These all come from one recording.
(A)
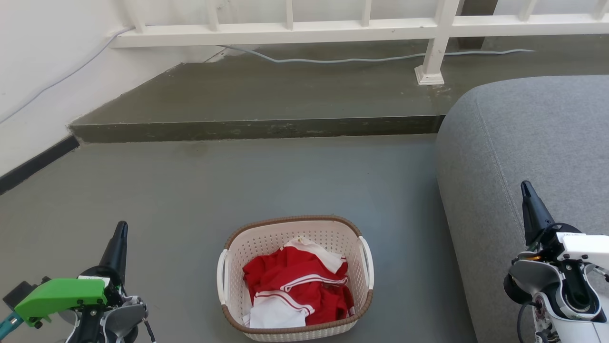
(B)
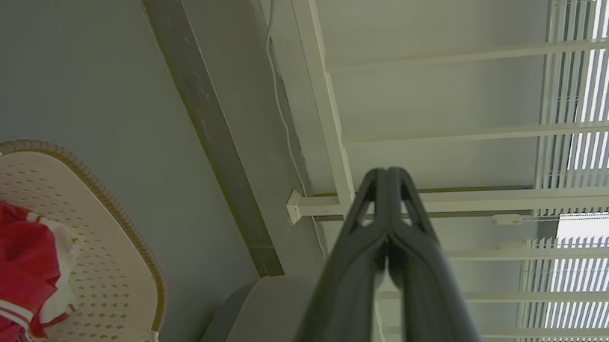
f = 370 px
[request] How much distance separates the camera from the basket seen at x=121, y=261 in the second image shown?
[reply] 48.1 cm
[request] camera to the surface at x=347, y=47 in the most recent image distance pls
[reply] 90.1 cm
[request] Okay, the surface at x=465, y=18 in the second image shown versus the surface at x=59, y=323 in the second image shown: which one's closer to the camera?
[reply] The surface at x=59, y=323 in the second image shown
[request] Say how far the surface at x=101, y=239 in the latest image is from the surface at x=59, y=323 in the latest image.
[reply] 13.7 cm
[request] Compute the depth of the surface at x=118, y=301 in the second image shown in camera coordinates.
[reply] 50.0 cm
